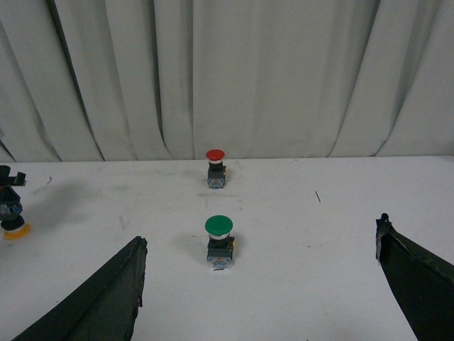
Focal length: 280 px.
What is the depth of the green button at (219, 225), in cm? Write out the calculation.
Actual span ≈ 3.6 cm
Edges: (205, 225), (232, 225)
Span in pixels = 232 − 205 = 27 px
Depth = focal length × actual span ÷ span in pixels = 280 × 3.6 ÷ 27 = 37.3 cm
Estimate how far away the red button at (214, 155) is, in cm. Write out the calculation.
Actual span ≈ 3.7 cm
Edges: (206, 155), (224, 155)
Span in pixels = 224 − 206 = 18 px
Depth = focal length × actual span ÷ span in pixels = 280 × 3.7 ÷ 18 = 57.6 cm
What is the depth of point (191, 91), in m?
0.590
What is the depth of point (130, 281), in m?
0.085
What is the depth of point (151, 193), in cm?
58.5
